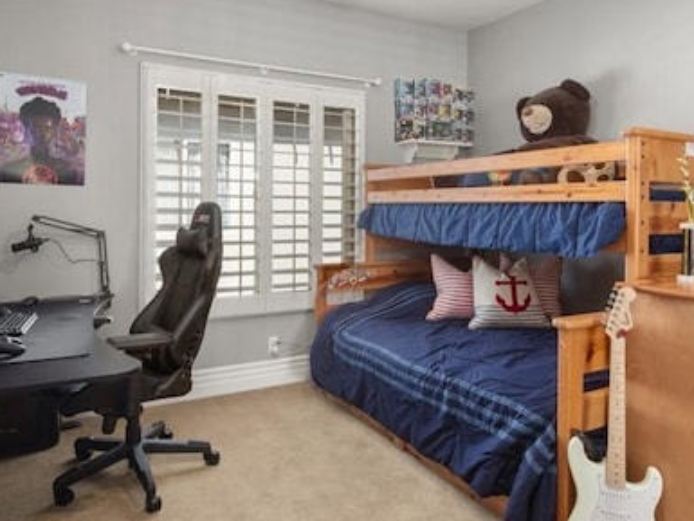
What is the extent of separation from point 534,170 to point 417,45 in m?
1.92

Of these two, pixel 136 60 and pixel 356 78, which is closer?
pixel 136 60

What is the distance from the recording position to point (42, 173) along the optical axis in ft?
9.45

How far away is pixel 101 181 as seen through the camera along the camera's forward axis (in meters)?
3.04

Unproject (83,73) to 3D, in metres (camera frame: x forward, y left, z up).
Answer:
(2.94, 1.49, 1.06)

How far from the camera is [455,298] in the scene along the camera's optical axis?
10.6ft

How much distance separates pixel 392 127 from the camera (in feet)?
12.9

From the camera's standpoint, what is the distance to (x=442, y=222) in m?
3.04

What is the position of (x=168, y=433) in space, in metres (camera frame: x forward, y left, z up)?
(2.81, 0.91, -0.87)

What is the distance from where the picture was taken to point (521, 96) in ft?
12.4

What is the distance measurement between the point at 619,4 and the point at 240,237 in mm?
2685

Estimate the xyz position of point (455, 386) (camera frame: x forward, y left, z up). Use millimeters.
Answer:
(2345, -456, -525)

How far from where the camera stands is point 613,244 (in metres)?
2.11

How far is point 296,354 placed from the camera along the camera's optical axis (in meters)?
3.74

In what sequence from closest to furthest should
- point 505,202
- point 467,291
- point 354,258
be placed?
point 505,202
point 467,291
point 354,258

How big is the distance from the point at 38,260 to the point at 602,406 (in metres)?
2.78

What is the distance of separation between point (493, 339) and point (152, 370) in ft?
5.31

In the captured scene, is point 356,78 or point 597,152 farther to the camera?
point 356,78

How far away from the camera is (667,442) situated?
1775 millimetres

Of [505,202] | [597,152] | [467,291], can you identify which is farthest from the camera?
[467,291]

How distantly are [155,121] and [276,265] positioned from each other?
1.18m

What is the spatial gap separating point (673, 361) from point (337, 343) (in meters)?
1.87
